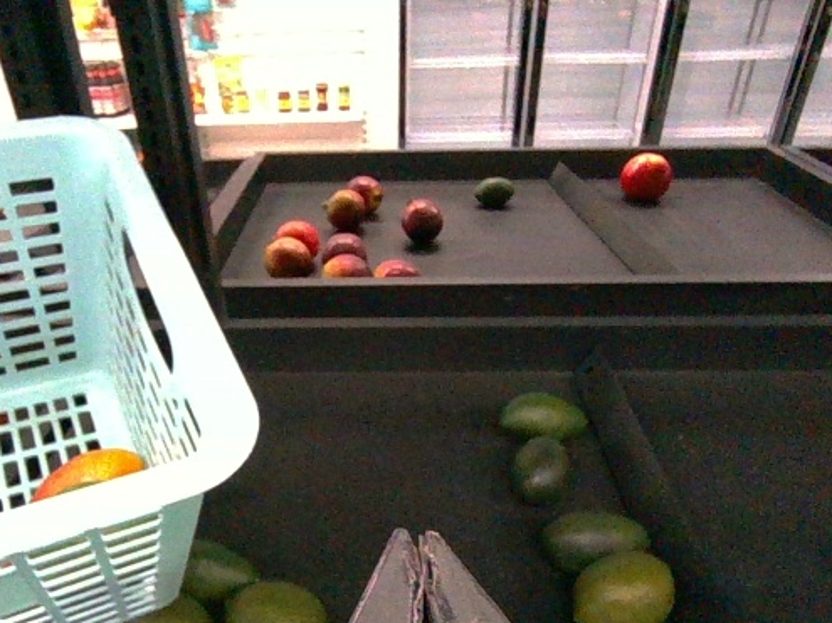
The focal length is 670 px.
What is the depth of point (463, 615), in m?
0.079
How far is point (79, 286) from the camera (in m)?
0.464
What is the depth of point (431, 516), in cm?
66.5
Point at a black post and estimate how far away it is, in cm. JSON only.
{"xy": [32, 29], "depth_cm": 76.7}
